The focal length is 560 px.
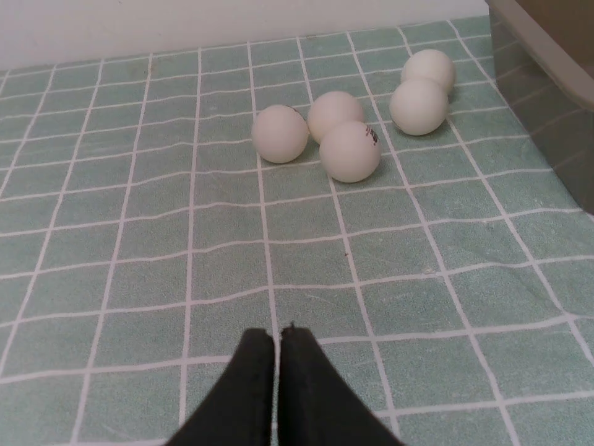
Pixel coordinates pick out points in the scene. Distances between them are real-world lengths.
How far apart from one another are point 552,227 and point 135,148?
0.29 meters

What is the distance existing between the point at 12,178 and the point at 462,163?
0.32m

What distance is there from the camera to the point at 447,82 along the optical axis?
41.8cm

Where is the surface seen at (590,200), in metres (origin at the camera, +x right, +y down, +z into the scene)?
(0.165, -0.013, 0.327)

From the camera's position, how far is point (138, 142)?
16.79 inches

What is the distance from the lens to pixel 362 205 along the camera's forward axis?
353mm

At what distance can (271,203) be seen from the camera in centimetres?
36.1

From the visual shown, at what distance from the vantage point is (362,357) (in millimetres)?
269

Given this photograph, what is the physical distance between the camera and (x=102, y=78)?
51.0 cm

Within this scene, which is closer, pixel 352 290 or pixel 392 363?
pixel 392 363

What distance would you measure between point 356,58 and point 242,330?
30.6 cm

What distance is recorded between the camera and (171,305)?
0.30 metres

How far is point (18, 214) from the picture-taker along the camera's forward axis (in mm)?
369

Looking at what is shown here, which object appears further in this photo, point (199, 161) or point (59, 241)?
point (199, 161)

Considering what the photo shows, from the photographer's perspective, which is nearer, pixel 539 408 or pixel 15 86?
pixel 539 408

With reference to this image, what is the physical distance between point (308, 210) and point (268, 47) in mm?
241

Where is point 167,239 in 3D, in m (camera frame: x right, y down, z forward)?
(-0.080, 0.010, 0.342)

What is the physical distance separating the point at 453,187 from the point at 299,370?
288 mm

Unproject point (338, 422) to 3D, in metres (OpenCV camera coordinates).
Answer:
(0.006, 0.028, 0.079)

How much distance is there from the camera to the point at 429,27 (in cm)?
53.6

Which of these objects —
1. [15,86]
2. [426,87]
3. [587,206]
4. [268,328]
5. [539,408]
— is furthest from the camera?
[15,86]

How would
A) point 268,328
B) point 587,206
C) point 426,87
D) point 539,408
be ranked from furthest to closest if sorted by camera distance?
1. point 426,87
2. point 587,206
3. point 268,328
4. point 539,408

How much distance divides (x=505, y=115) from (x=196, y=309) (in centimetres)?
26.7
